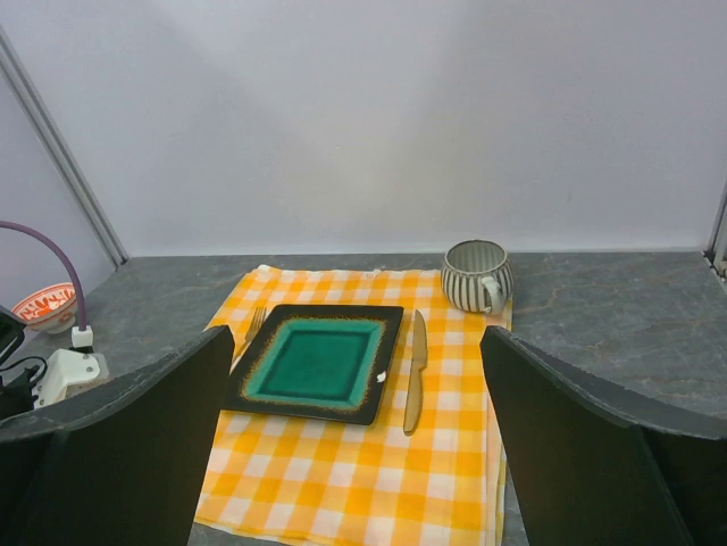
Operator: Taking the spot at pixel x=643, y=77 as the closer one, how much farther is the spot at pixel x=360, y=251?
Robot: ~27.8 centimetres
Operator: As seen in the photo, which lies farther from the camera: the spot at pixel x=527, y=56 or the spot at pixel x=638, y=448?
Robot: The spot at pixel x=527, y=56
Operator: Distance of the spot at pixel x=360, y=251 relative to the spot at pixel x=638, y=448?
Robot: ~80.1 centimetres
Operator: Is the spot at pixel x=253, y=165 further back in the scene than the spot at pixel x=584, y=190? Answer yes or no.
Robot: Yes
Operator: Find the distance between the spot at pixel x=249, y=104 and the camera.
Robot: ~75.7 centimetres
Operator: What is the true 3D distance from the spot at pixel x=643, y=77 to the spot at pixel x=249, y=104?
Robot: ~59.4 centimetres
